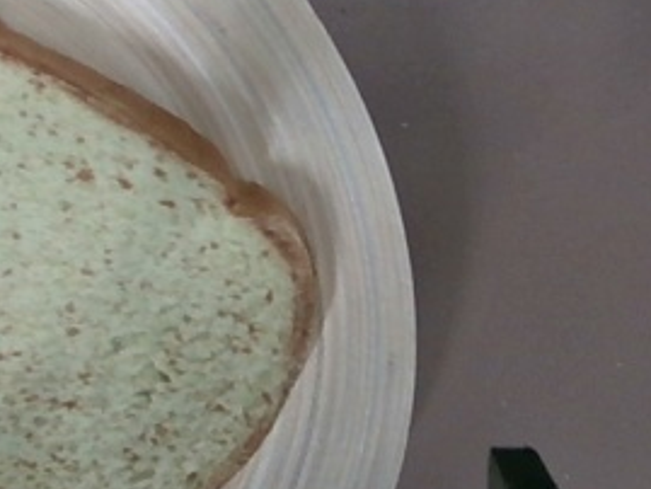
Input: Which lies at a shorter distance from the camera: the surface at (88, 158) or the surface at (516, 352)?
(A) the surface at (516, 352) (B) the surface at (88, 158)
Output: B
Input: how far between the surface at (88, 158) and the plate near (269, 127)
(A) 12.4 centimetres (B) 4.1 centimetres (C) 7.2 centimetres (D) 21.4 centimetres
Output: B
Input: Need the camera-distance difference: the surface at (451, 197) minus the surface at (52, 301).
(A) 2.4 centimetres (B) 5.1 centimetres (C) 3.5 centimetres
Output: C
